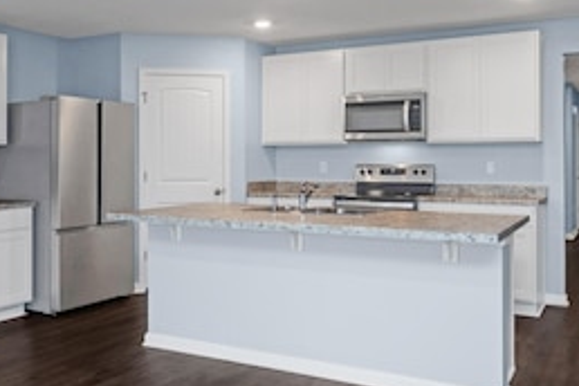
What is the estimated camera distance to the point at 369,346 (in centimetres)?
405

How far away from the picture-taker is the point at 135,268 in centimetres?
642

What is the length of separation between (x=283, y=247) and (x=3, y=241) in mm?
2365

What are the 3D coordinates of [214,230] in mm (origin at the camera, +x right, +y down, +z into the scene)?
(-477, 220, 4471)

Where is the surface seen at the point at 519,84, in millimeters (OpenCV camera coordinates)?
(1854, -905, 5983)

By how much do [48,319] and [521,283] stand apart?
364 cm

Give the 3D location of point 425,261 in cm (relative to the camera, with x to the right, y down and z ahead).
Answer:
(69, 34, 388)

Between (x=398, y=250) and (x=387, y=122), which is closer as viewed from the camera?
(x=398, y=250)

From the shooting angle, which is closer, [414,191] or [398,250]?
[398,250]

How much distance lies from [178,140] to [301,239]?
2.77m

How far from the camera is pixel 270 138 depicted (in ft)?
23.3

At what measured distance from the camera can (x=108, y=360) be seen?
4.42 meters

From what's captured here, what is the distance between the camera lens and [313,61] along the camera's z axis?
6852 millimetres

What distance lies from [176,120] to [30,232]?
5.73 feet

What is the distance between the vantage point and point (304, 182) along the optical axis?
287 inches

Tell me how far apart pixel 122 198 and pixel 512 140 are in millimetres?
3309

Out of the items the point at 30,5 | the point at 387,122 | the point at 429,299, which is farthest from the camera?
the point at 387,122

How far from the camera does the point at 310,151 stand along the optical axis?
7.27 meters

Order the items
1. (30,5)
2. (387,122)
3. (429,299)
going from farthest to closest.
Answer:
(387,122) > (30,5) > (429,299)

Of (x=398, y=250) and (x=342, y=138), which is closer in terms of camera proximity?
(x=398, y=250)

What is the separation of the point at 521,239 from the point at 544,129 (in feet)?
3.20

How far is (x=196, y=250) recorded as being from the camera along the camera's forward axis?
4548 millimetres

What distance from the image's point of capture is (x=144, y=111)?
254 inches
